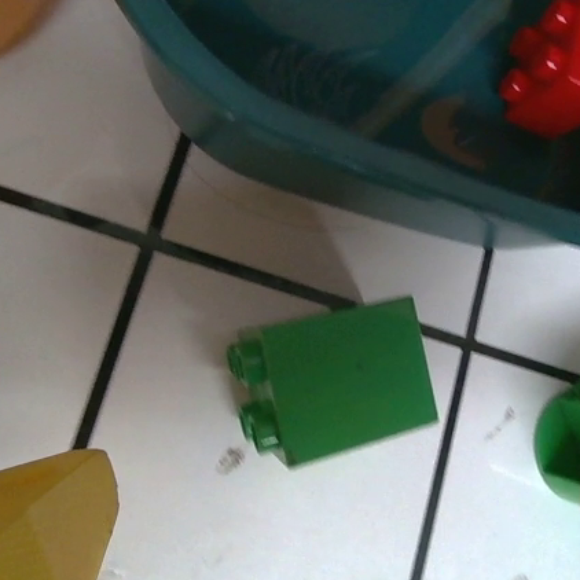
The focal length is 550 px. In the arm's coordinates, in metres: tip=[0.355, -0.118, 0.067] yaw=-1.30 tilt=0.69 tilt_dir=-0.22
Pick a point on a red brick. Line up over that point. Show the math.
Red brick: at (572, 51)
Where the gripper would land: (304, 452)
Offset right in the image ≈ 0.076 m
Offset up in the image ≈ 0.106 m
Image right, in the arm's axes = (cos(yaw), sin(yaw)) = (cos(-1.30), sin(-1.30)) = (0.267, -0.964)
Image up, in the arm's axes = (-sin(yaw), cos(yaw)) = (0.964, 0.267)
Move = offset right × image right + offset up × image up = 0.076 × (0.267, -0.964) + 0.106 × (0.964, 0.267) = (0.122, -0.045) m
Goal = tip + move = (0.355, -0.118) + (0.122, -0.045) = (0.477, -0.163) m
Length of the move = √(0.122² + (-0.045)²) = 0.130 m
Lined up to begin with (within 0.02 m)? 0.130 ≥ 0.02, so no
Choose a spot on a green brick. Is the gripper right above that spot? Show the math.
Green brick: at (338, 378)
Where the gripper would land: (304, 452)
Offset right in the image ≈ 0.007 m
Offset up in the image ≈ 0.016 m
Image right, in the arm's axes = (cos(yaw), sin(yaw)) = (cos(-1.30), sin(-1.30)) = (0.267, -0.964)
Image up, in the arm's axes = (-sin(yaw), cos(yaw)) = (0.964, 0.267)
Move = offset right × image right + offset up × image up = 0.007 × (0.267, -0.964) + 0.016 × (0.964, 0.267) = (0.017, -0.002) m
Goal = tip + move = (0.355, -0.118) + (0.017, -0.002) = (0.372, -0.120) m
Length of the move = √(0.017² + (-0.002)²) = 0.017 m
Lined up (within 0.02 m)? 0.017 < 0.02, so yes
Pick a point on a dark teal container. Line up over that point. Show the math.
Dark teal container: at (318, 154)
Where the gripper would land: (304, 452)
Offset right in the image ≈ -0.009 m (as if seen from straight overhead; perspective puts the point's pixel right of the landing spot)
Offset up in the image ≈ 0.054 m
Image right, in the arm's axes = (cos(yaw), sin(yaw)) = (cos(-1.30), sin(-1.30)) = (0.267, -0.964)
Image up, in the arm's axes = (-sin(yaw), cos(yaw)) = (0.964, 0.267)
Move = offset right × image right + offset up × image up = -0.009 × (0.267, -0.964) + 0.054 × (0.964, 0.267) = (0.050, 0.023) m
Goal = tip + move = (0.355, -0.118) + (0.050, 0.023) = (0.405, -0.095) m
Length of the move = √(0.050² + 0.023²) = 0.055 m
Lined up to begin with (within 0.02 m)? 0.055 ≥ 0.02, so no
